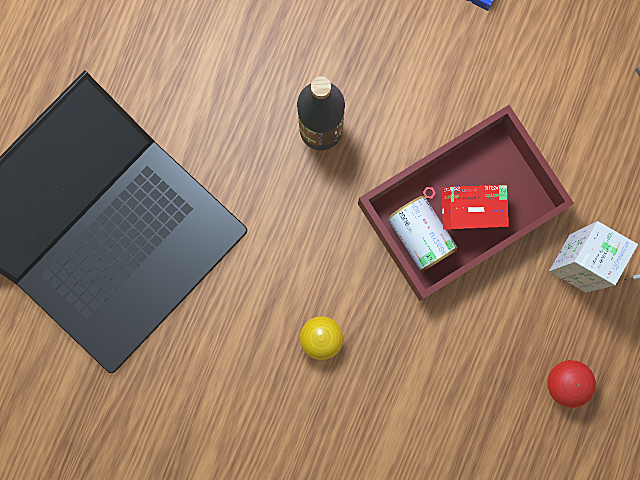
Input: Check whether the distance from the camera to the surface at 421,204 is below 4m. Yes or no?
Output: Yes
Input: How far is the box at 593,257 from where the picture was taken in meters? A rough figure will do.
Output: Roughly 1.7m from the viewpoint.
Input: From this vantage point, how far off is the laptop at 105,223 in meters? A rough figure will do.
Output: The depth is 1.8m.
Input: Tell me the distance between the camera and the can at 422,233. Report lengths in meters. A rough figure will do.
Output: About 1.8m.
